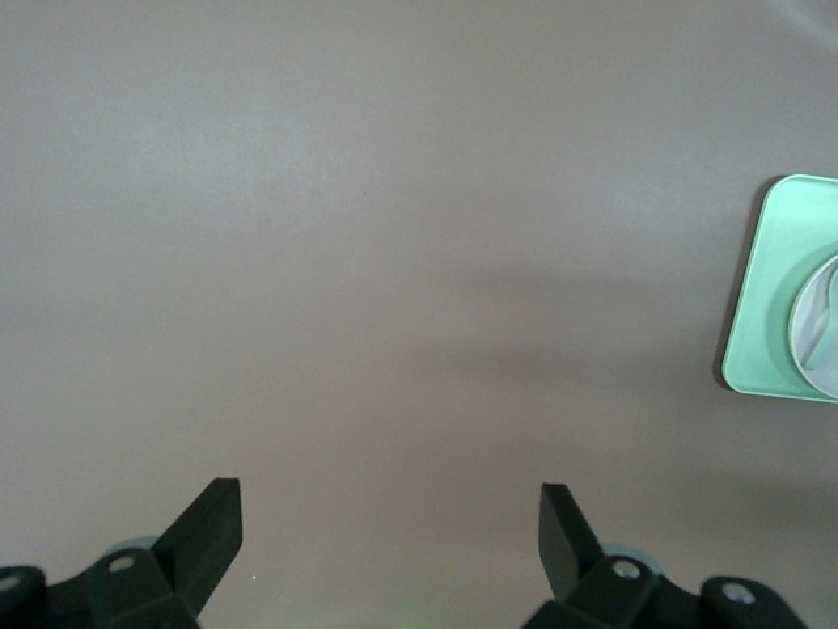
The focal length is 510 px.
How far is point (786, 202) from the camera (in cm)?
59.4
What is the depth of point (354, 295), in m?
0.591
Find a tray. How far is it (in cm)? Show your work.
Pixel: (795, 239)
Edges: (780, 180), (780, 396)
Size in the image = 396 − 180 = 216 px
Actual size ≈ 26.6 cm
Depth = focal length × actual size / size in the image = 510 × 26.6 / 216 = 62.8 cm
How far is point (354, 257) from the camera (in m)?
0.584
